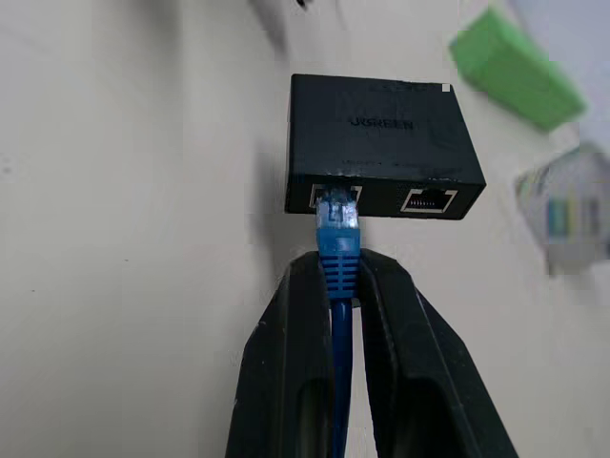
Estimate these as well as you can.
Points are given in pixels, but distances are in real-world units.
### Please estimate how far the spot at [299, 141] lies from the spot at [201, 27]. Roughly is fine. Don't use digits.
four inches

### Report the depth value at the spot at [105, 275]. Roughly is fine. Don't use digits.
four inches

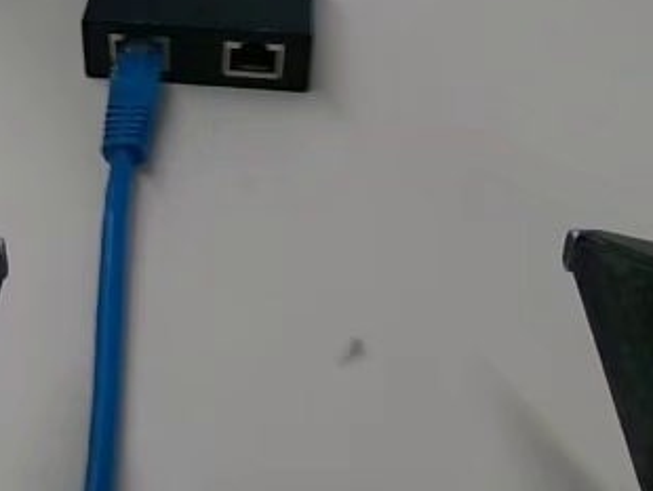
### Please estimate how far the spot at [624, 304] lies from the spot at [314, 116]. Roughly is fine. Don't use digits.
five inches

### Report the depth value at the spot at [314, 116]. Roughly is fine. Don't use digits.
eight inches

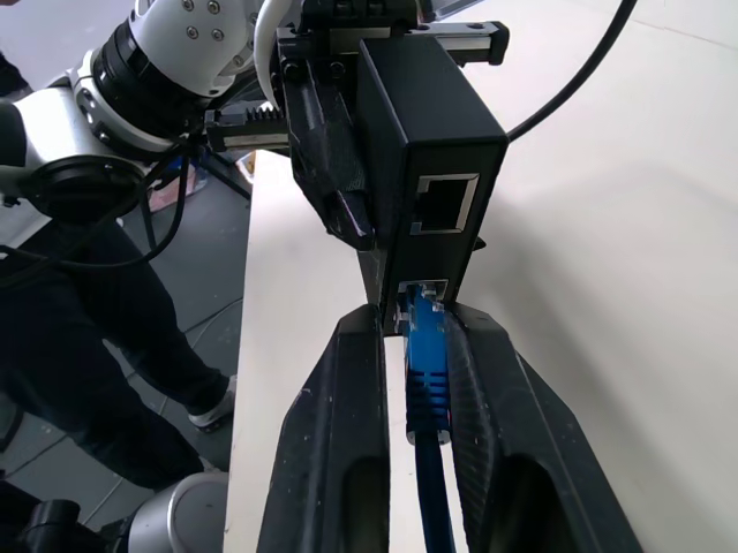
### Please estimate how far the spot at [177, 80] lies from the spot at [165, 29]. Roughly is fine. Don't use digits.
one inch

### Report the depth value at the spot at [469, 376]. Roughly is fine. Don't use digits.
three inches

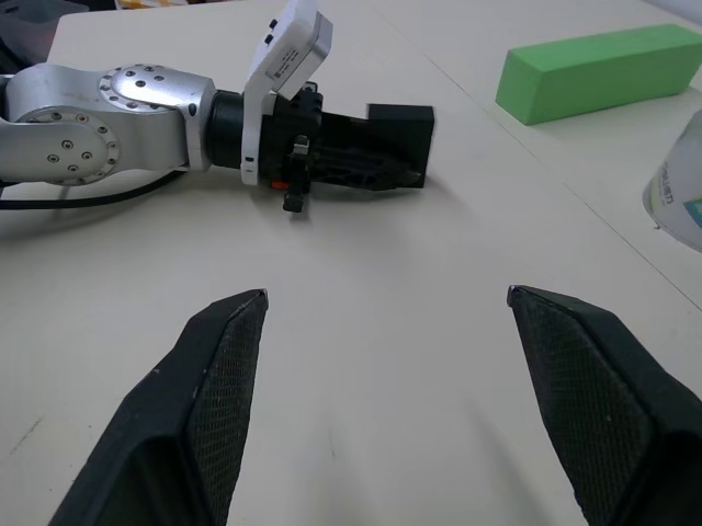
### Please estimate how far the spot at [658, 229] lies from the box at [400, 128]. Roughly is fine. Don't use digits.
seven inches

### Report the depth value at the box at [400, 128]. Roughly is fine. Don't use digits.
eleven inches

